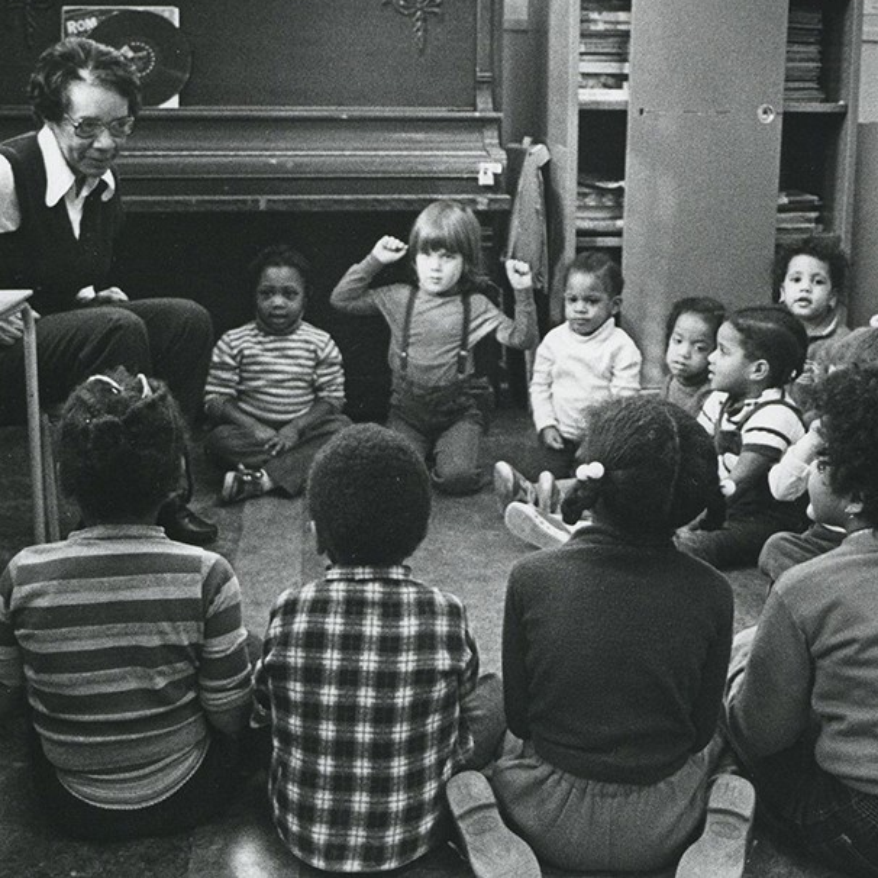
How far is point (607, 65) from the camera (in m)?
4.316
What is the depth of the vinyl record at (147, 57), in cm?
419.9
